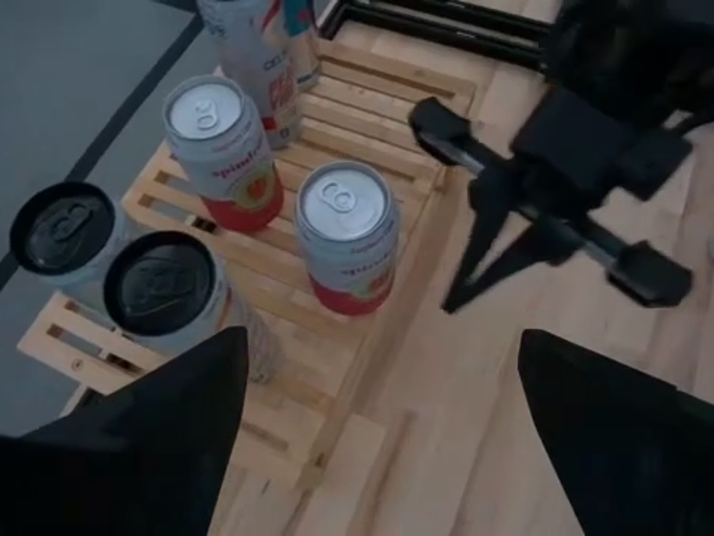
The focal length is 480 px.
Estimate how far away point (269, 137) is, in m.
0.422
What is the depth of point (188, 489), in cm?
7.5
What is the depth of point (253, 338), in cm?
29.0
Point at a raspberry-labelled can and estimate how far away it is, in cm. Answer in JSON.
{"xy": [217, 140], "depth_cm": 30.7}
